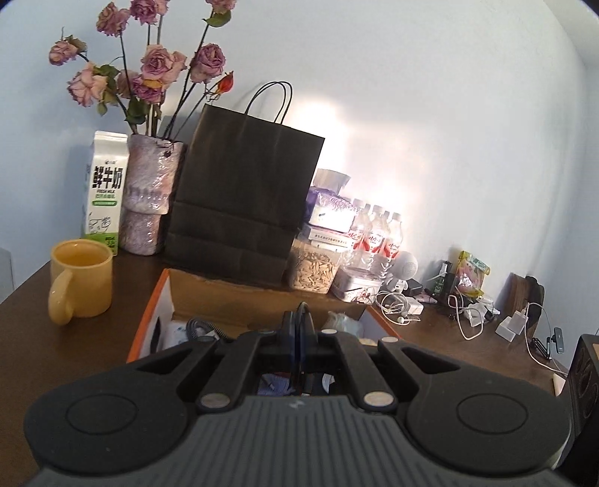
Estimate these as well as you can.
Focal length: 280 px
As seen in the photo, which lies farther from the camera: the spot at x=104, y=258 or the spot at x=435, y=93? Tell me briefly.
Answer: It's the spot at x=435, y=93.
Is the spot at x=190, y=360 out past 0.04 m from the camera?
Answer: yes
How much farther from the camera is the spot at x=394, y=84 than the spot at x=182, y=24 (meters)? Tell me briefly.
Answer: By about 0.170 m.
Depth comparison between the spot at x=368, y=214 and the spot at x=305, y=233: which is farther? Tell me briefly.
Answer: The spot at x=368, y=214 is more distant.
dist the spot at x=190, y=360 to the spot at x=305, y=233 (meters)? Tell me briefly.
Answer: My estimate is 0.483 m.
